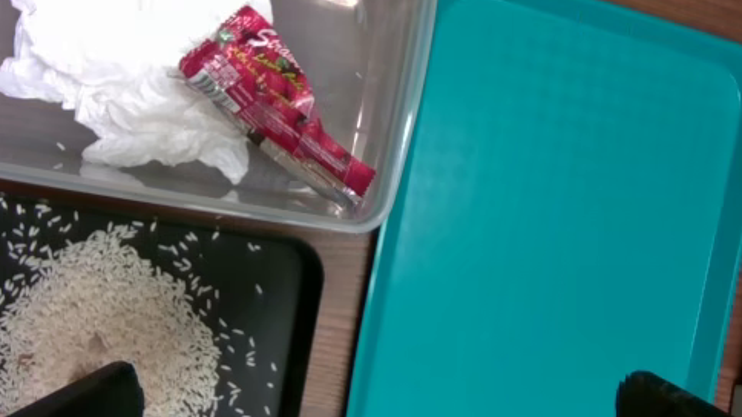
- how much do we translate the arm in the plane normal to the approach direction to target the red-and-white wrapper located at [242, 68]
- Left: 81 millimeters, then up: 21 millimeters.
- Looking at the image, is the black tray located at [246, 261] situated on the gripper's left or right?
- Left.
- What distance along the pointing axis separates the jaws from the black tray?
- Roughly 218 millimeters.
- How far forward, along the gripper's axis, is the red-and-white wrapper from the tips of the jaws?
- Roughly 230 millimeters.
